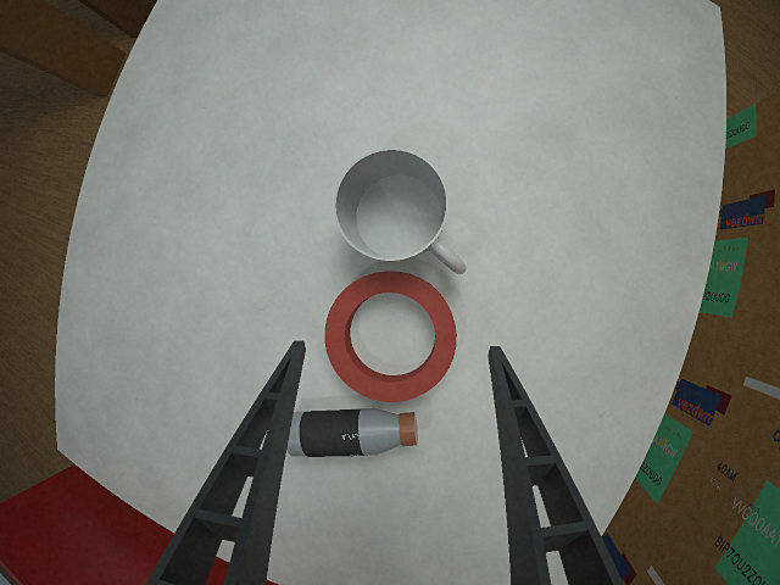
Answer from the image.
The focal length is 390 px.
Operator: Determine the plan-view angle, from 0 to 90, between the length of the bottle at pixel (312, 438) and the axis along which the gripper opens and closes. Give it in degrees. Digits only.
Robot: 8
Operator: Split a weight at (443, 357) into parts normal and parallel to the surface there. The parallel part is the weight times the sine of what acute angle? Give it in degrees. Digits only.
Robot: 0
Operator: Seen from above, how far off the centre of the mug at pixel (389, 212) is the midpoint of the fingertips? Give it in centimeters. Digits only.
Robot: 8
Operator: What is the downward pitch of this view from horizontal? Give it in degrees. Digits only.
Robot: 83
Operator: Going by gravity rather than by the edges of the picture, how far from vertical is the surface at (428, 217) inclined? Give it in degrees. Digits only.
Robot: 90
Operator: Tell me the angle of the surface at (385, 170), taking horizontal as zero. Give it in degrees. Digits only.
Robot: 87
